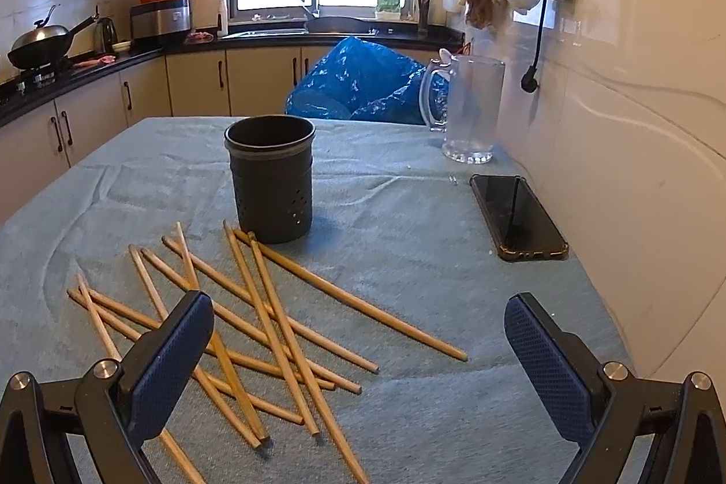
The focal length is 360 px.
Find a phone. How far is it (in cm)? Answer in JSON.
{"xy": [518, 216], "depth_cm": 36.1}
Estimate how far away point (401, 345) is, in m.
0.229
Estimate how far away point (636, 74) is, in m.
0.332
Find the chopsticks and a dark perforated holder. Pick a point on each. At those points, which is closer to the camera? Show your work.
Chopsticks: pixel (270, 331), depth ~ 22.0 cm
Dark perforated holder: pixel (271, 179), depth ~ 29.0 cm
Depths: 22.0 < 29.0
Answer: chopsticks
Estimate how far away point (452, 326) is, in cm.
24.4
